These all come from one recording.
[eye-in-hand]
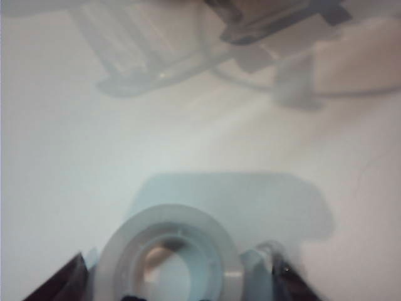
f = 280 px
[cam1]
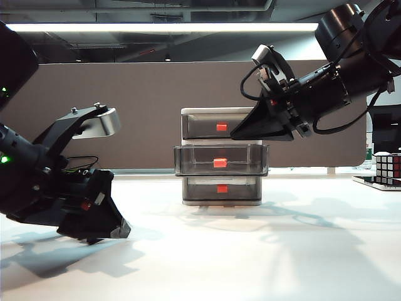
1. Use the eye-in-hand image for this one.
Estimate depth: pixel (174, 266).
That's 10.9 centimetres.
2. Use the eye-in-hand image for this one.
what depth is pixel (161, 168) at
I'd estimate 12.8 centimetres.
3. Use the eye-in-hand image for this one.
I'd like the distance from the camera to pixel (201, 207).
12.0 centimetres.
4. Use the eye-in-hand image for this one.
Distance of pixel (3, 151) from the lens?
It's 12.9 centimetres away.
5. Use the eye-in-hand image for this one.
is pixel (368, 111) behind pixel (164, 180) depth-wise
yes
